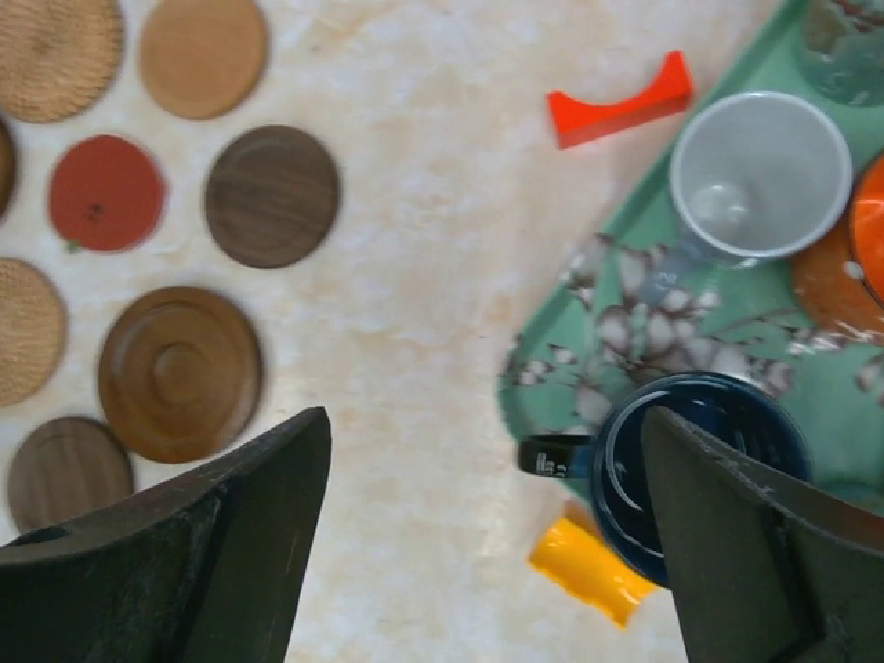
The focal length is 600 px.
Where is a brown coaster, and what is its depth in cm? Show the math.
Position in the image: (271, 189)
Opposite edges: (272, 126), (272, 267)
Span in pixels = 267 - 126 = 141 px
True span ≈ 8.8 cm
Depth = focal length · true span / span in pixels = 600 · 8.8 / 141 = 37.4 cm
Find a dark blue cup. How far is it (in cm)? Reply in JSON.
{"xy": [718, 401], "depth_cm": 27.0}
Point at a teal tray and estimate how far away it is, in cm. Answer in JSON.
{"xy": [877, 401], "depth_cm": 31.0}
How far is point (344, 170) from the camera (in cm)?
36.7
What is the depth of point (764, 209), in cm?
29.2
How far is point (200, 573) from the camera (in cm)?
8.2
